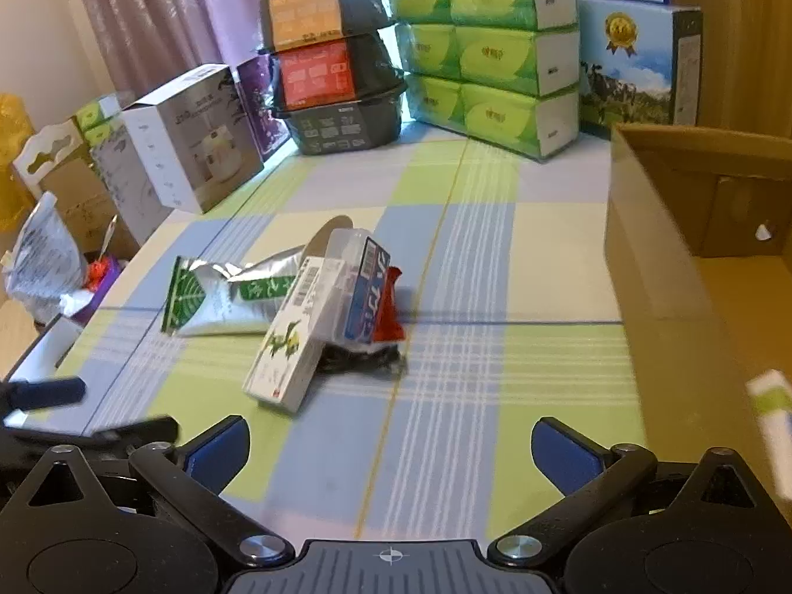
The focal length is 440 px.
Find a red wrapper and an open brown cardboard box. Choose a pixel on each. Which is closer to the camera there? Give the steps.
Red wrapper: pixel (389, 314), depth ≈ 35.0 cm
Open brown cardboard box: pixel (685, 273), depth ≈ 17.1 cm
Depths: 17.1 < 35.0
Closer to the camera: open brown cardboard box
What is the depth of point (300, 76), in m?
0.53
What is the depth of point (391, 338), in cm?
34.5
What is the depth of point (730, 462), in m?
0.07
